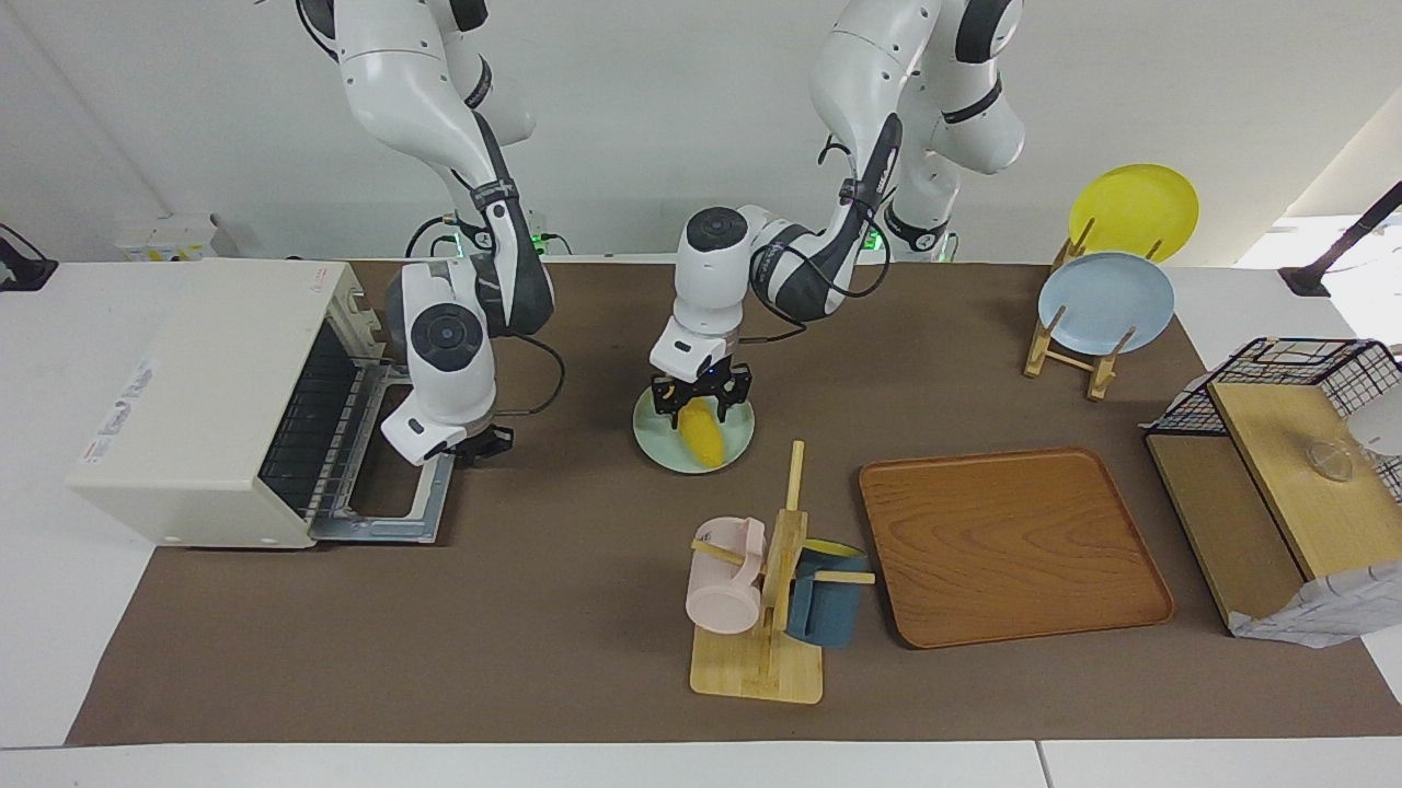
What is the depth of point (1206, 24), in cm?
155.4
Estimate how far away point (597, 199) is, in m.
1.874
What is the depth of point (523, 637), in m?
0.849
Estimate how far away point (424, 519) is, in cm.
90.2
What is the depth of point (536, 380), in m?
1.085
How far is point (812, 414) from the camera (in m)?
1.055
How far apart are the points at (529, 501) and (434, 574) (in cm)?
15.4
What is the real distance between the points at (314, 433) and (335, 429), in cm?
3.4
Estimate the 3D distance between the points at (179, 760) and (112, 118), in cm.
159.6
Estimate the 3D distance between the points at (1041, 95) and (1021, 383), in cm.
98.8
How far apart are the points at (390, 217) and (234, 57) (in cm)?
49.3
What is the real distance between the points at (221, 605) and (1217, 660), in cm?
126.9
